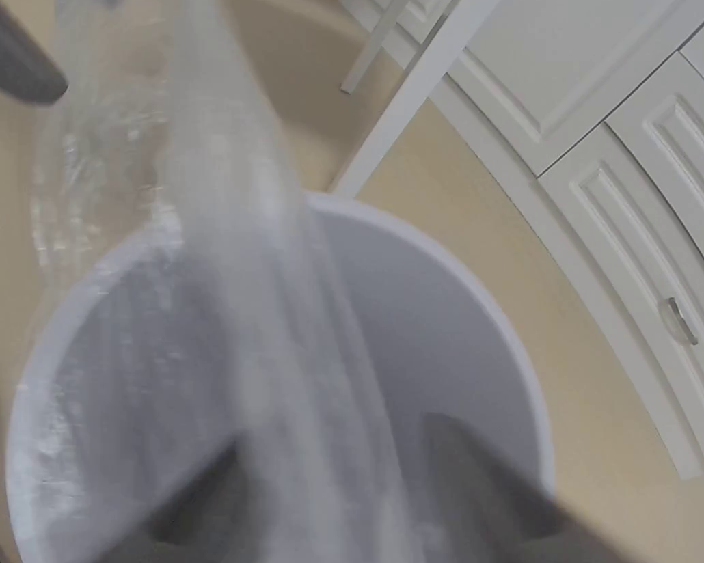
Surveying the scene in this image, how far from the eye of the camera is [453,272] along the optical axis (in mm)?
186

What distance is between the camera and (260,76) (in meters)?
0.559

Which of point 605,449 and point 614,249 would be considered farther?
point 614,249

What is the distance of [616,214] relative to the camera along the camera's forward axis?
1.860 ft

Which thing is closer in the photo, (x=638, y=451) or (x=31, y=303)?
(x=31, y=303)

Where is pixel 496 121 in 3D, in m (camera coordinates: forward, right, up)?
(0.681, 0.314, 0.338)

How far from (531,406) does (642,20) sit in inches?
26.12

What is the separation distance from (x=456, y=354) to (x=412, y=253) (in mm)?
68

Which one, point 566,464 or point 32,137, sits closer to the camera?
point 32,137

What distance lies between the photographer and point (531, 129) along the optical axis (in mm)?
632

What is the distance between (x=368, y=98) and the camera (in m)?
0.673

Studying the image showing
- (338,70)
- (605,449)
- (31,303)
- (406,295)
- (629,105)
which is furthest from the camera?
(338,70)

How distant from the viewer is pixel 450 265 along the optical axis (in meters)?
0.186

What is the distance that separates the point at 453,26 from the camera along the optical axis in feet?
0.725

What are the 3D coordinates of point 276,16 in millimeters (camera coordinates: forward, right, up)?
(685, -180, 617)

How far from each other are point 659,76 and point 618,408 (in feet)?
2.015

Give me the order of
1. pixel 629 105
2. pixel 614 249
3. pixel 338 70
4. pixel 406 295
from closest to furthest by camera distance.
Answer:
pixel 406 295 → pixel 629 105 → pixel 614 249 → pixel 338 70

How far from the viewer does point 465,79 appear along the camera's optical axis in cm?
69.2

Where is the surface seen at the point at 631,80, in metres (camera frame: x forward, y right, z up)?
(0.450, 0.487, 0.331)

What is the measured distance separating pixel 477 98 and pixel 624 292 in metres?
0.514

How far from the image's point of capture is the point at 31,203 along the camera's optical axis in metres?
0.303

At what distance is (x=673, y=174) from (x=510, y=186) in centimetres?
33.6

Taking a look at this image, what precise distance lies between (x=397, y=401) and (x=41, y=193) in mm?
429
